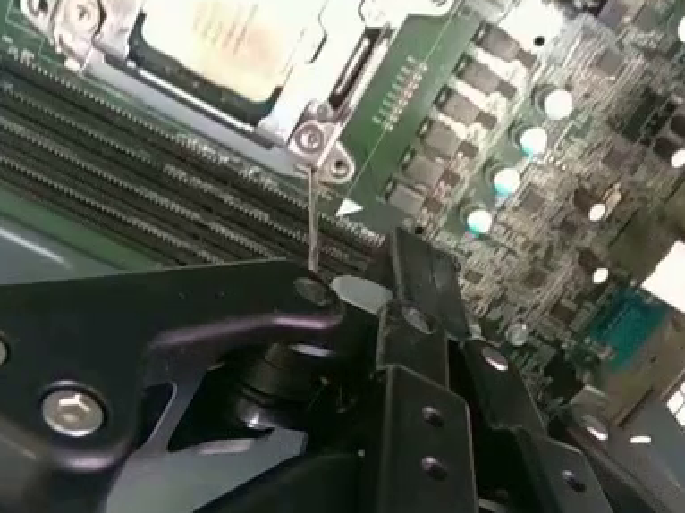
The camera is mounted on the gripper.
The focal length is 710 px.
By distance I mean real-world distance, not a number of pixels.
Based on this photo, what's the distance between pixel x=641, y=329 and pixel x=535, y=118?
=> 7.9 centimetres
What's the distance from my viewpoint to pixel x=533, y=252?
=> 23.4 centimetres
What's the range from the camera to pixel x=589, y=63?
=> 21.0 centimetres
